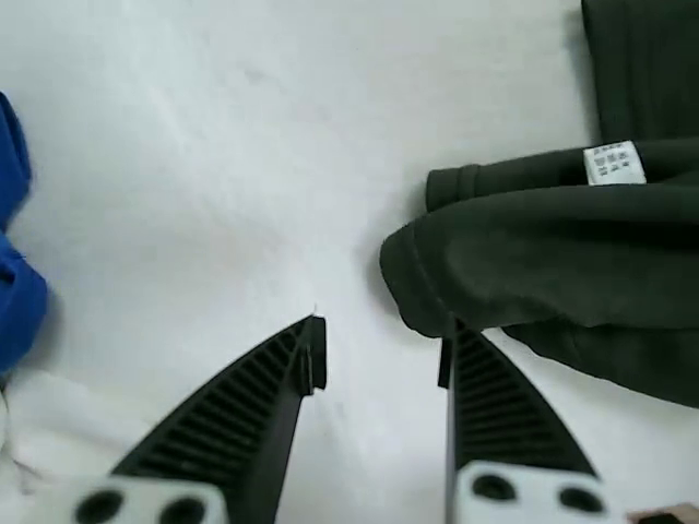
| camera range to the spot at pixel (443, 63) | 18.4 centimeters |
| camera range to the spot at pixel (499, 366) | 11.0 centimeters |
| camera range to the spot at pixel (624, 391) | 20.3 centimeters |
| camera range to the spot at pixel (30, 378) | 23.4 centimeters |
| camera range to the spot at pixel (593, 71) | 17.8 centimeters |
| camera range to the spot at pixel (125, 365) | 22.9 centimeters |
